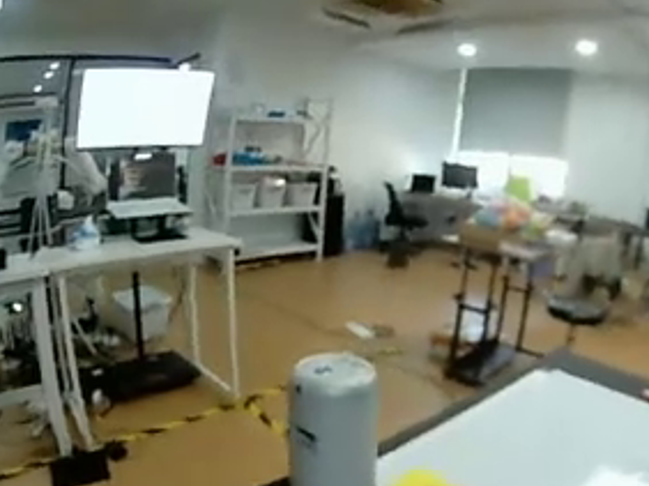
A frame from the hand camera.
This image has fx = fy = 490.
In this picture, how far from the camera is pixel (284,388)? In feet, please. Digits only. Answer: 7.6
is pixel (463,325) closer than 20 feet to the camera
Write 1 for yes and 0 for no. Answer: 1
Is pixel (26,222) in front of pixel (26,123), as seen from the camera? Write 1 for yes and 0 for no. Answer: 1
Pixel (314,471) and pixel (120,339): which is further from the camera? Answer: pixel (120,339)
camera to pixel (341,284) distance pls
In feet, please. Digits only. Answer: 13.9
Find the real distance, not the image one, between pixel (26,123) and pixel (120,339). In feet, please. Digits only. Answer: 13.0
